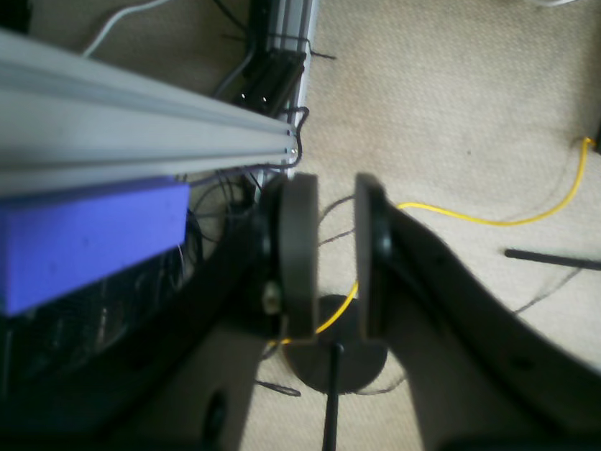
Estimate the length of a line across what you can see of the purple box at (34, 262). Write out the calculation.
Physical span ≈ 4.1 cm
Edge pixels: (26, 198), (40, 304)
Apparent span = √((40 − 26)² + (304 − 198)²) = 107 px
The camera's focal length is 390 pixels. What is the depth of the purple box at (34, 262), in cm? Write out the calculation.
Distance from the camera = focal length × physical span / apparent span = 390 × 4.1 / 107 = 14.9 cm
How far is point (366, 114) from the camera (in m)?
0.724
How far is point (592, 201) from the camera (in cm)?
74.4
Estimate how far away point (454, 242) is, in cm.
76.7
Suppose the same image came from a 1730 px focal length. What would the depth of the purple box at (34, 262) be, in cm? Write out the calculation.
Distance from the camera = focal length × physical span / apparent span = 1730 × 4.1 / 107 = 66.3 cm
